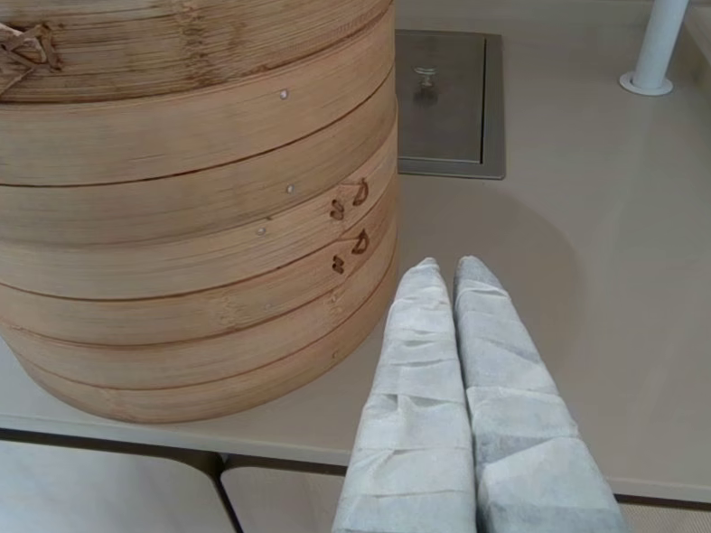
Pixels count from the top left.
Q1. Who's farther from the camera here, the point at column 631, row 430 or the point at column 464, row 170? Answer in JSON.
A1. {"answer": "point at column 464, row 170"}

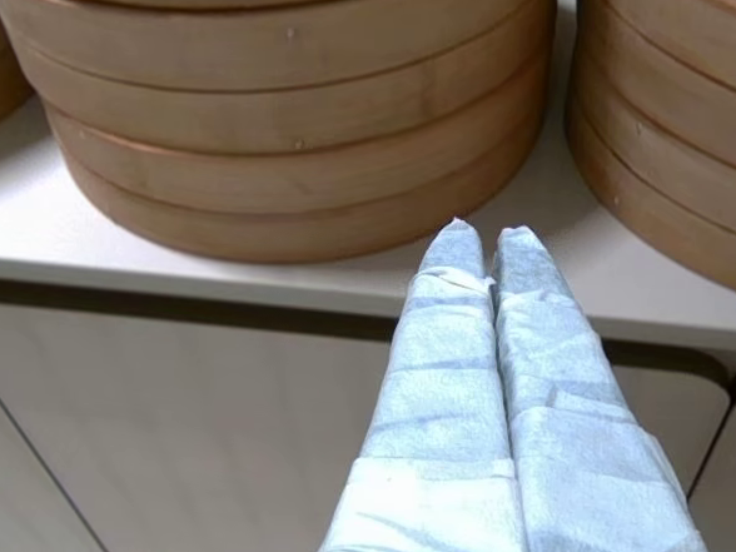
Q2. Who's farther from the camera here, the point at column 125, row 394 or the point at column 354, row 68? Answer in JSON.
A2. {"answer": "point at column 125, row 394"}

